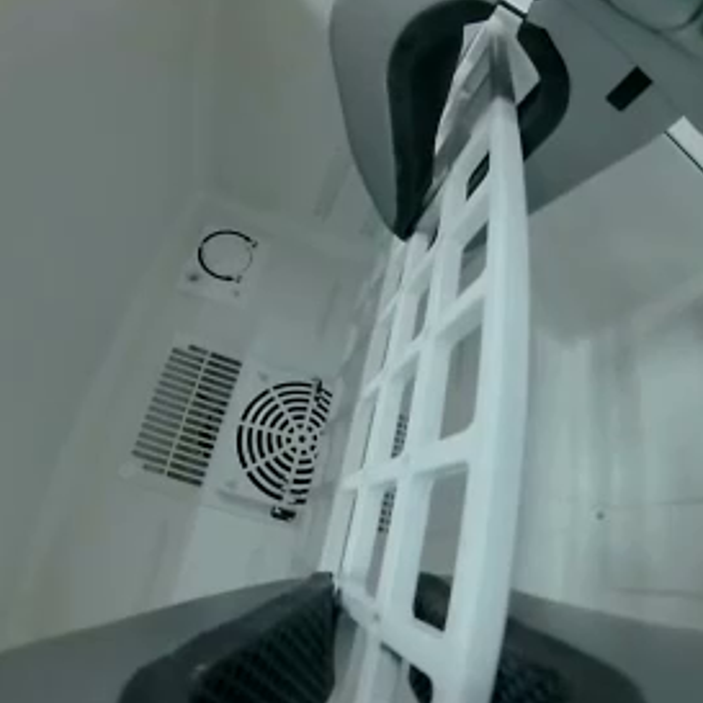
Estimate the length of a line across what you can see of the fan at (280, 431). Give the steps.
True size ≈ 7.8 cm
Endpoints: (263, 495), (293, 383)
Apparent size = √((293 - 263)² + (495 - 383)²) = 116 px
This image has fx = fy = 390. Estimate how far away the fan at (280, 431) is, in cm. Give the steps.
Depth = focal length × true size / apparent size = 390 × 7.8 / 116 = 26.2 cm
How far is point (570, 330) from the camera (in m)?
0.365
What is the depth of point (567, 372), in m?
0.370
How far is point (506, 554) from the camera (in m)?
0.067
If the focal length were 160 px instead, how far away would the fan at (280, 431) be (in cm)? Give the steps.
Depth = focal length × true size / apparent size = 160 × 7.8 / 116 = 10.8 cm
